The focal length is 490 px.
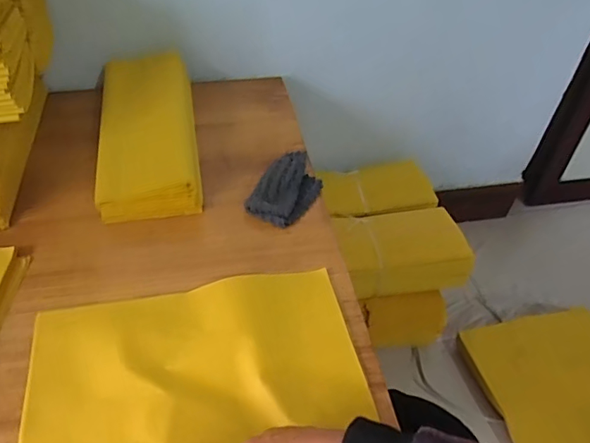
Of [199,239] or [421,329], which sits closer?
[199,239]

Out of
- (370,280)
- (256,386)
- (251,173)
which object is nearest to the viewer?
(256,386)

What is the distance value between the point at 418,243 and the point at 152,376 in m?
0.546

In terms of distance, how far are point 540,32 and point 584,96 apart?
214 mm

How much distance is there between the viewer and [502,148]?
3.717 ft

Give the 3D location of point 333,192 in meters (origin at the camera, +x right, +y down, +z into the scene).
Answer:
(0.074, -0.056, 0.972)

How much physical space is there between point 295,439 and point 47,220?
43.1 cm

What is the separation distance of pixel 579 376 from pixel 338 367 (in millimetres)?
669

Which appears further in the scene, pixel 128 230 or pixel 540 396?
pixel 540 396

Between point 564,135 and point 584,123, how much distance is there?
0.168ft

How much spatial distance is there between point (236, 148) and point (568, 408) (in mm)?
748

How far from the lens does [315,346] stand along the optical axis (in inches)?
19.09

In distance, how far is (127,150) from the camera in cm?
60.1

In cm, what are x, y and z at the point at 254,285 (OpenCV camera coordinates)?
(-4.4, 6.8, 51.9)

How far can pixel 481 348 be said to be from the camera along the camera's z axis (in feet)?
3.162

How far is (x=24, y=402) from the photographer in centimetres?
43.6

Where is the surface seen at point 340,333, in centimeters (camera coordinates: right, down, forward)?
(4.6, 11.2, 49.8)

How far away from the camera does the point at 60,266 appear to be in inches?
21.64

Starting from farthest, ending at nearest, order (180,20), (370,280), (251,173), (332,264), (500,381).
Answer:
(180,20) > (500,381) > (370,280) > (251,173) > (332,264)

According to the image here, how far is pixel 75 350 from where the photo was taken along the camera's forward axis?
0.466 meters

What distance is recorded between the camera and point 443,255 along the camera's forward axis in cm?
85.2

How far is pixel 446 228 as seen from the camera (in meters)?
0.871

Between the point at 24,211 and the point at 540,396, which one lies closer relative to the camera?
the point at 24,211
